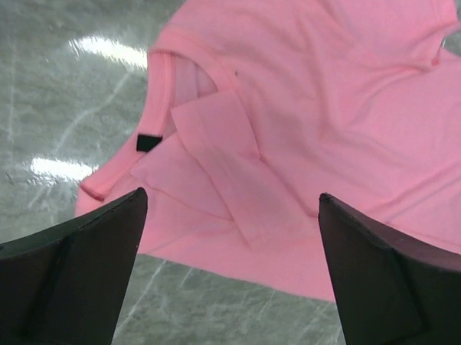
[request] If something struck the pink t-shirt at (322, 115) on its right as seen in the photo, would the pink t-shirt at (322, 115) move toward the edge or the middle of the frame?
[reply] the middle
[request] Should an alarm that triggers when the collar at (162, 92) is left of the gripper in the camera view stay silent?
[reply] no
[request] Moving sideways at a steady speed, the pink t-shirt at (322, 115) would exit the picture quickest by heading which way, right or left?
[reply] right
